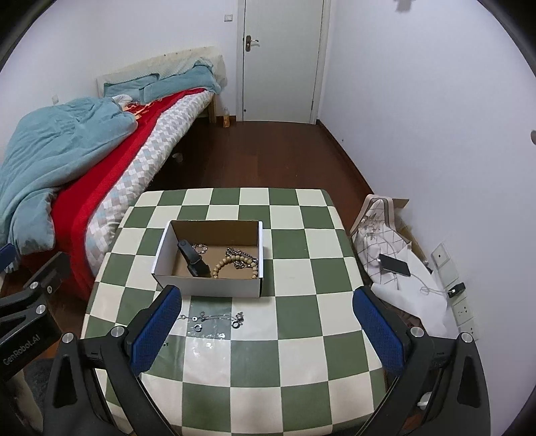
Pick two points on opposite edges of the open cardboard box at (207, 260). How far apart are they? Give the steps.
True size ≈ 14.0 cm
Edges: (207, 296), (208, 220)
Size in the image = √((208 - 207)² + (296 - 220)²) = 76 px
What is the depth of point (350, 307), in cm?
34.6
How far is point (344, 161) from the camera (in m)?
1.637
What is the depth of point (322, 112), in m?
2.039
